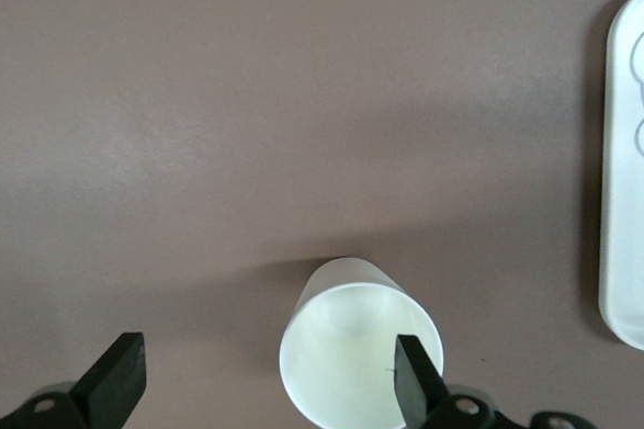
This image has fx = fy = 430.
Measured at the fingertips, my distance to the cup at (352,312) is 125 mm.
